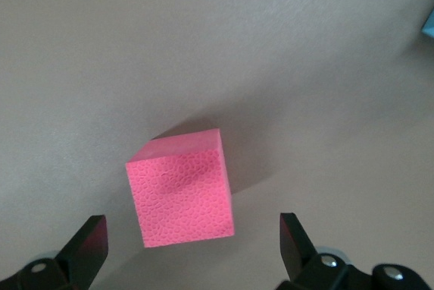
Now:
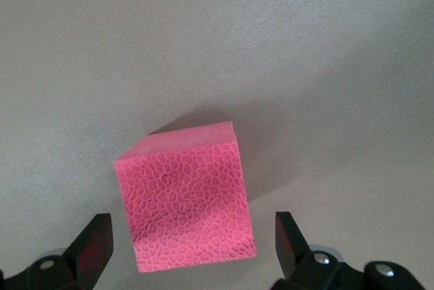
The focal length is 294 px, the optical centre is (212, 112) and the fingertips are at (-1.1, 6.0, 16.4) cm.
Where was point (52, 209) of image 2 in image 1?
[72, 200]
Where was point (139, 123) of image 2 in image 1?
[143, 130]
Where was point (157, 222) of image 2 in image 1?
[157, 209]
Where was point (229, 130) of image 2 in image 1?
[214, 138]
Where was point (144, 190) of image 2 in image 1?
[147, 185]
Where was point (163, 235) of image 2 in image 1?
[162, 219]
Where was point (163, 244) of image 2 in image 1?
[162, 226]
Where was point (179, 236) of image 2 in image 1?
[174, 220]
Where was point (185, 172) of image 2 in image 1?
[179, 172]
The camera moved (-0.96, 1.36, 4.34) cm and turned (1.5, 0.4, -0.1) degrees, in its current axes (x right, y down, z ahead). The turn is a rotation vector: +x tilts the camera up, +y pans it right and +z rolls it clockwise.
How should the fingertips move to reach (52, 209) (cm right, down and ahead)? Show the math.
Same point in image 1: (72, 200)
Lens distortion: small
Corrected for the turn = (72, 200) rotated by (-1.5, -0.4, 0.1) degrees = (68, 209)
Shift in x = 68 - 52 = 16 px
Pixels from centre = 68 - 212 = -144 px
Depth = (focal length * move right - pixels from centre * move ahead) / shift = (294 * (-0.96) - (-144) * 4.34) / 16 = (-282.24 - (-624.96)) / 16 = 342.72 / 16 = 21.4 cm
Right of the camera: about -11.8 cm
Down from the camera: about 7.2 cm
From the fingertips = (right, down, depth) - fingertips = (-11.8, 7.2, 21.4) - (-1.1, 6.0, 16.4) = (-10.7, 1.2, 5.0) cm
Would the fingertips close on that exact spot? no
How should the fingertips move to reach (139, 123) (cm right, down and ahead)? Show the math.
Same point in image 1: (143, 130)
Lens distortion: small
Corrected for the turn = (143, 130) rotated by (-1.5, -0.4, 0.1) degrees = (141, 138)
Shift in y = 138 - 123 = 15 px
Pixels from centre = 138 - 112 = 26 px
Depth = (focal length * move down - pixels from centre * move ahead) / shift = (294 * 1.36 - 26 * 4.34) / 15 = (399.84 - 112.84) / 15 = 287 / 15 = 19.1 cm
Right of the camera = (x - centre x) * depth / focal length = (139 - 212) * 19.1 / 294 = -4.7 cm
Down from the camera = (y - centre y) * depth / focal length = (123 - 112) * 19.1 / 294 = 0.7 cm
From the fingertips = (right, down, depth) - fingertips = (-4.7, 0.7, 19.1) - (-1.1, 6.0, 16.4) = (-3.6, -5.3, 2.7) cm
Would the fingertips close on that exact spot? no
